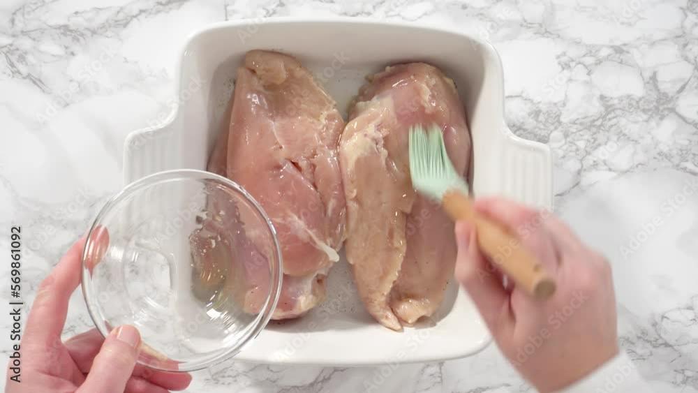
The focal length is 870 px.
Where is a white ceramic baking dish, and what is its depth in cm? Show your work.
Position in the image: (343, 81)
Edges: (235, 21), (486, 343)
Span in pixels = sqrt((486 - 235)**2 + (343 - 21)**2) = 408 px
Actual span ~ 29.4 cm
Depth = focal length * actual span / span in pixels = 870 * 29.4 / 408 = 62.7 cm
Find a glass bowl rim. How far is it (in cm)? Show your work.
Position in the image: (273, 267)
Edges: (122, 188), (260, 332)
Span in pixels = sqrt((260 - 122)**2 + (332 - 188)**2) = 199 px
Actual span ~ 13.5 cm
Depth = focal length * actual span / span in pixels = 870 * 13.5 / 199 = 59.0 cm
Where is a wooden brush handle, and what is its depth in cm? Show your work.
Position in the image: (501, 246)
Edges: (447, 193), (551, 294)
Span in pixels = sqrt((551 - 447)**2 + (294 - 193)**2) = 145 px
Actual span ~ 8.4 cm
Depth = focal length * actual span / span in pixels = 870 * 8.4 / 145 = 50.4 cm
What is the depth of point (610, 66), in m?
0.688
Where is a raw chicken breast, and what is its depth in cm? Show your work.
Position in the image: (285, 178)
Edges: (274, 52), (295, 316)
Span in pixels = sqrt((295 - 274)**2 + (316 - 52)**2) = 265 px
Actual span ~ 19.5 cm
Depth = focal length * actual span / span in pixels = 870 * 19.5 / 265 = 64.0 cm
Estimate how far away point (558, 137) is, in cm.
68.0
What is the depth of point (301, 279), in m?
0.642
